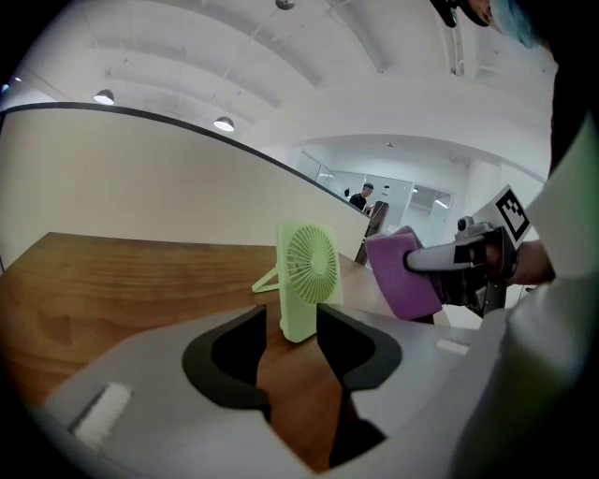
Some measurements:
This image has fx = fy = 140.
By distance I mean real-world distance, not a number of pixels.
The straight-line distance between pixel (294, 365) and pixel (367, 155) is 169.6 in.
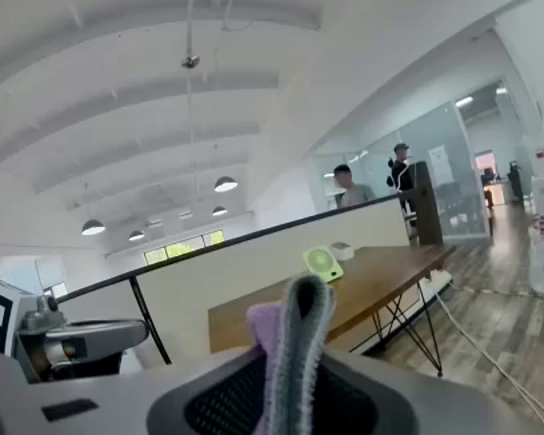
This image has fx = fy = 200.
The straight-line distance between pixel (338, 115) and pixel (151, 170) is 171.9 in.
